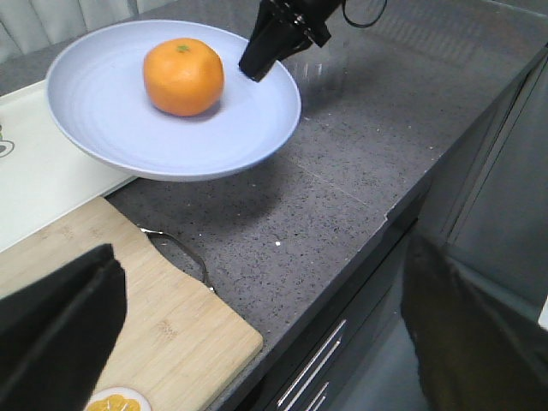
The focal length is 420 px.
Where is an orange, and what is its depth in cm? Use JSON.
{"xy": [183, 76], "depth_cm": 36.5}
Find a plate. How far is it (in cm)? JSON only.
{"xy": [101, 107], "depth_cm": 37.8}
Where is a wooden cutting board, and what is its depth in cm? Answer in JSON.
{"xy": [183, 344], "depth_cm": 33.3}
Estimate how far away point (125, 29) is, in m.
0.42
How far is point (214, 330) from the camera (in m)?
0.34
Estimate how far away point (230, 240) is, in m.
0.43
